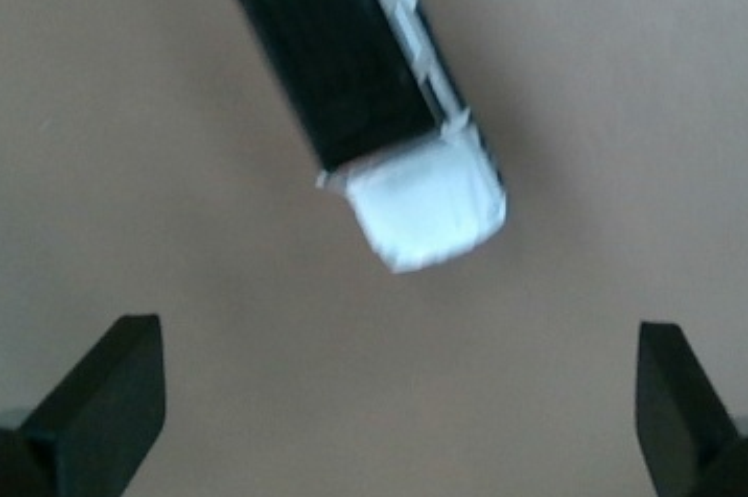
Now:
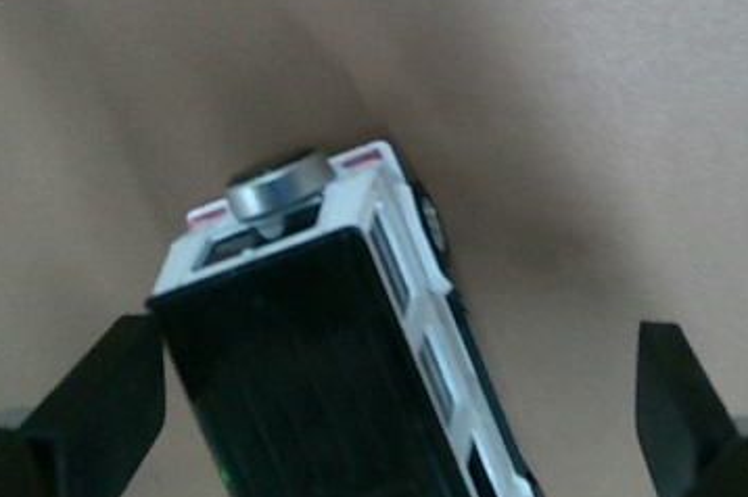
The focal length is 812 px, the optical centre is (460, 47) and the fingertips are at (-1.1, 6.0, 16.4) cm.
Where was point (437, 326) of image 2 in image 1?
[403, 11]
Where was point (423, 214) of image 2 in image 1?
out of view
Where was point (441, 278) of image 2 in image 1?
out of view
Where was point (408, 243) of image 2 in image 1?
out of view
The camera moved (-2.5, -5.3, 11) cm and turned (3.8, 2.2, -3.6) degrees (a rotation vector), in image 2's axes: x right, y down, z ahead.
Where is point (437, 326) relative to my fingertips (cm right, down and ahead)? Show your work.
Match in image 1: (403, 11)
Lens distortion: small
With the camera's turn undone = (403, 11) rotated by (-3.8, -2.2, 3.6) degrees = (372, 60)
Shift in y = 60 − 326 = -266 px
Pixels from centre = 60 − 47 = 13 px
Depth = (focal length × move down − pixels from centre × move ahead) ÷ shift = (812 × (-5.3) − 13 × 11) ÷ (-266) = (-4303.6 − 143) ÷ (-266) = -4446.6 ÷ (-266) = 16.7 cm
Right of the camera = (x − centre x) × depth ÷ focal length = (437 − 460) × 16.7 ÷ 812 = -0.5 cm
Down from the camera = (y − centre y) × depth ÷ focal length = (326 − 47) × 16.7 ÷ 812 = 5.7 cm
Offset = (right, down, depth) − fingertips = (-0.5, 5.7, 16.7) − (-1.1, 6.0, 16.4) = (0.6, -0.3, 0.3) cm
Would closing now pinch that exact spot? yes
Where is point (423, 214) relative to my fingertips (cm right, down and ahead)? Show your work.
Match in image 1: out of view, so can't triangulate
Depth ≈ 18.7 cm
Right of the camera = (x − centre x) × depth ÷ focal length = (423 − 460) × 18.7 ÷ 812 = -0.9 cm
Down from the camera = (y − centre y) × depth ÷ focal length = (214 − 47) × 18.7 ÷ 812 = 3.8 cm
Offset = (right, down, depth) − fingertips = (-0.9, 3.8, 18.7) − (-1.1, 6.0, 16.4) = (0.2, -2.2, 2.3) cm
Would closing now pinch that exact spot? no
